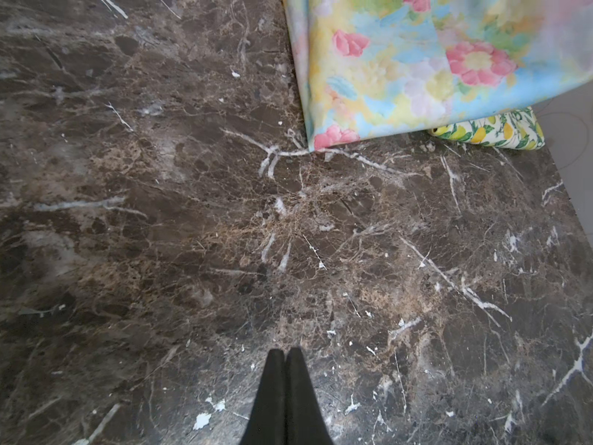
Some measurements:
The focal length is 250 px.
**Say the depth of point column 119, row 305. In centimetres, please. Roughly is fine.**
15 cm

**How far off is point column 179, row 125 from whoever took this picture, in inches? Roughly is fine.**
8 in

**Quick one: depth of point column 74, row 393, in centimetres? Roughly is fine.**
13 cm

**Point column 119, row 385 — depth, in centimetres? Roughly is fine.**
14 cm

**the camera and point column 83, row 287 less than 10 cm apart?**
Nope

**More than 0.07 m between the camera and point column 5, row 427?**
Yep

